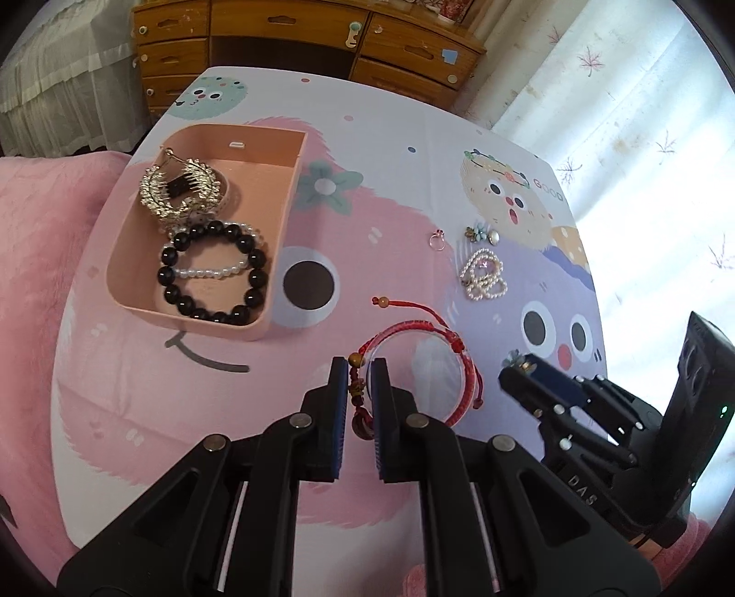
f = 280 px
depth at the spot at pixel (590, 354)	12 in
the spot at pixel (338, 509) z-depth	6 in
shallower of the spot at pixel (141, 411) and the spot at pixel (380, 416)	The spot at pixel (380, 416)
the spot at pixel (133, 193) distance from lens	8 in
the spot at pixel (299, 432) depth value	3 in
